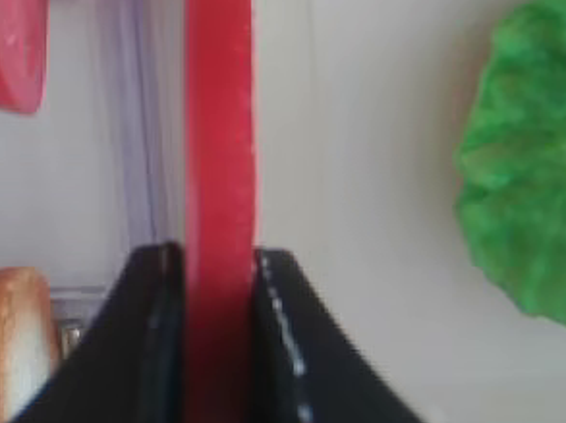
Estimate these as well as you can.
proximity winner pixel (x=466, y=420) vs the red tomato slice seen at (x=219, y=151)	the red tomato slice seen at (x=219, y=151)
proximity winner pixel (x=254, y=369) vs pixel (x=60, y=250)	pixel (x=254, y=369)
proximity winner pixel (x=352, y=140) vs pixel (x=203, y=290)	pixel (x=203, y=290)
